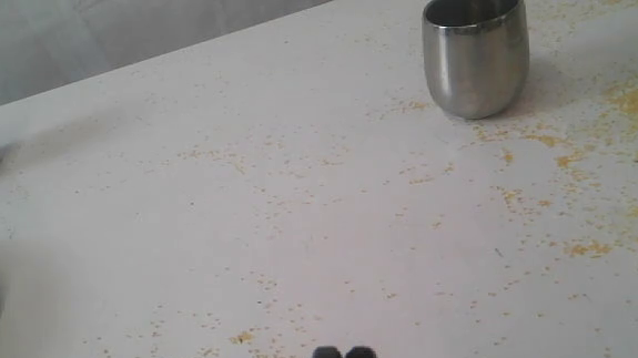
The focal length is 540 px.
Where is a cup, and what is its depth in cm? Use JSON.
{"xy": [476, 41], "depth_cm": 35.7}
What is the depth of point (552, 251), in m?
0.300
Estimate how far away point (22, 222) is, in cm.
46.5
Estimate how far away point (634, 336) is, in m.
0.251
